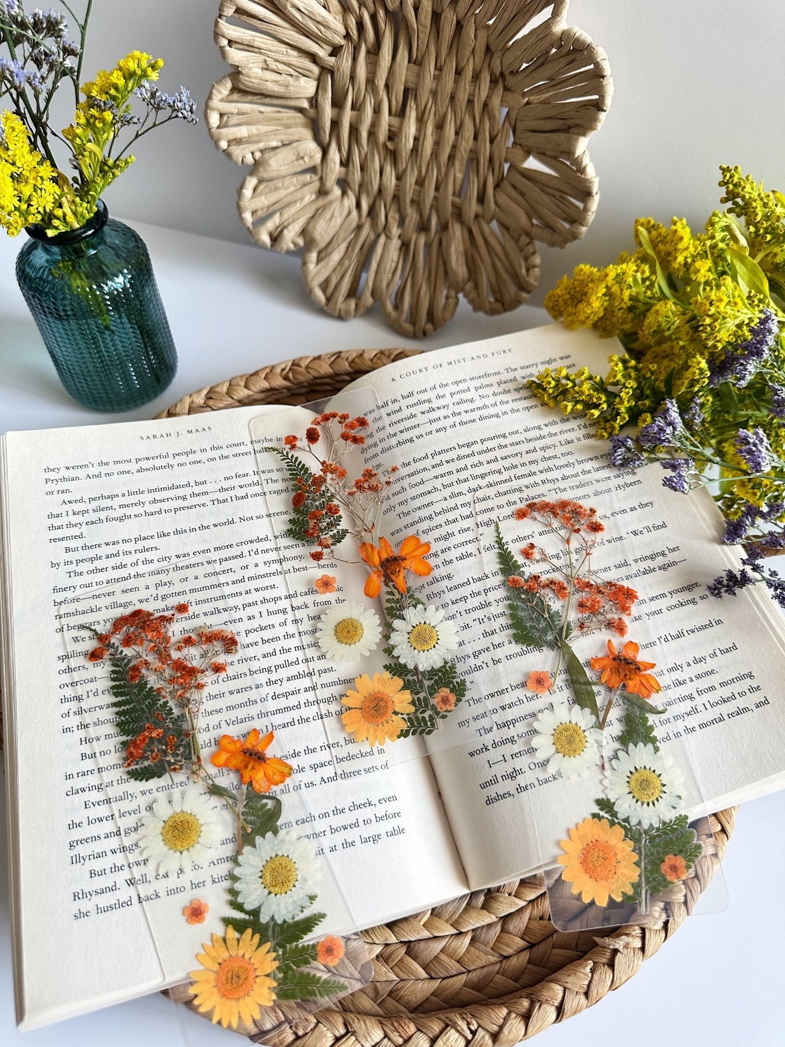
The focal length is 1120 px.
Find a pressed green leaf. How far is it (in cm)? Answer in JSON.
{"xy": [142, 714], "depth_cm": 34.9}
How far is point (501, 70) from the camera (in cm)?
41.3
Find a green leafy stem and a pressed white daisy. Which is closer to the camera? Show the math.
Green leafy stem: pixel (544, 626), depth ≈ 36.4 cm
Pressed white daisy: pixel (277, 875), depth ≈ 33.1 cm
Depths: 33.1 < 36.4
Answer: pressed white daisy
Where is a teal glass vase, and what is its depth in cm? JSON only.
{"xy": [99, 312], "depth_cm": 42.1}
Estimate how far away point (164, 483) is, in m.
0.397
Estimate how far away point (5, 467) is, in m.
0.388
